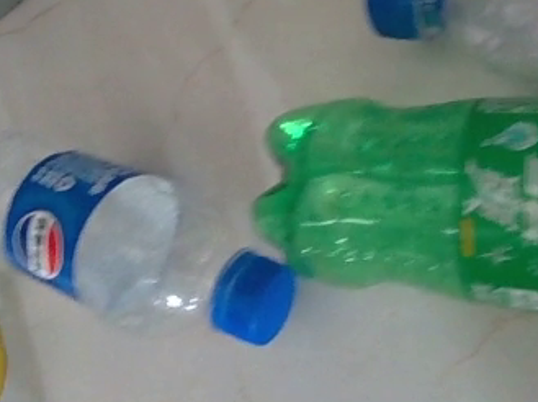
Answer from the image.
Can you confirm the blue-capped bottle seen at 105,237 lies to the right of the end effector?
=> No
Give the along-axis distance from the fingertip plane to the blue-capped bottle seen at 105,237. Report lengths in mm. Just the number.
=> 118
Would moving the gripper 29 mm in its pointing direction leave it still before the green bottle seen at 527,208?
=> Yes
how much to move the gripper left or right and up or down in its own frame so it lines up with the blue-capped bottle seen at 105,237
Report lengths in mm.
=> left 77, then down 73
